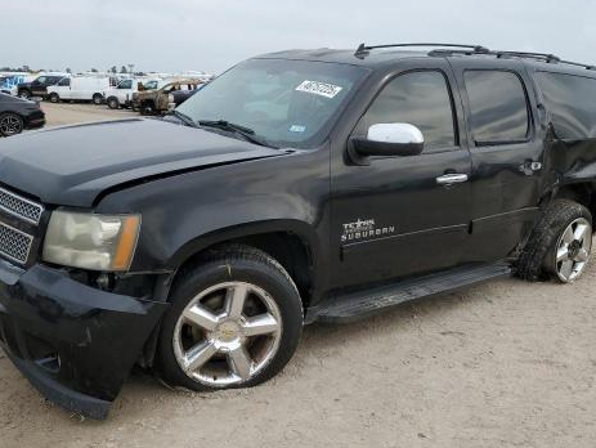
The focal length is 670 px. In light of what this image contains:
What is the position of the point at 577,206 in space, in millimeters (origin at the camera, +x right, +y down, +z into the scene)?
(2225, -139, 5291)

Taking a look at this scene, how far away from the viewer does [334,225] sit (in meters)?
3.62

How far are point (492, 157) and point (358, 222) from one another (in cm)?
126

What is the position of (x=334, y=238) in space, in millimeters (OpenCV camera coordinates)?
(196, 80, 3634)

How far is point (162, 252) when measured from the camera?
2970 mm

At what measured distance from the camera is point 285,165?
3.39 m

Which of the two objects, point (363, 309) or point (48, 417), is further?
point (363, 309)

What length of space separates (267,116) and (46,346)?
1.82m

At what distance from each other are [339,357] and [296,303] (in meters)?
0.65

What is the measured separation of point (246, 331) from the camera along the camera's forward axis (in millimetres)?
3347

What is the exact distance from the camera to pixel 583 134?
17.2ft

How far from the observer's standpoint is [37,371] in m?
3.02

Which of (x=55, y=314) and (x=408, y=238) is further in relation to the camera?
(x=408, y=238)

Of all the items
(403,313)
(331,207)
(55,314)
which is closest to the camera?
(55,314)

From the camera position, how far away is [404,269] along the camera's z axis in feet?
13.4

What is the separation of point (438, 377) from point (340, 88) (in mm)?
1736

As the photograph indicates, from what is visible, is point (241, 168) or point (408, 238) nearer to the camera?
point (241, 168)

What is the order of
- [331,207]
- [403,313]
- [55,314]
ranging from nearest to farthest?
[55,314], [331,207], [403,313]

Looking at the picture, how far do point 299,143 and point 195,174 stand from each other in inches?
28.7

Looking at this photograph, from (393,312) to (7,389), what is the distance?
8.18 feet

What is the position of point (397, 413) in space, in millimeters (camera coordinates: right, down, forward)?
(490, 936, 3307)

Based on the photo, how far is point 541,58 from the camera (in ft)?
17.5

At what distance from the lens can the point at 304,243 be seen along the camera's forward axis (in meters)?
3.55
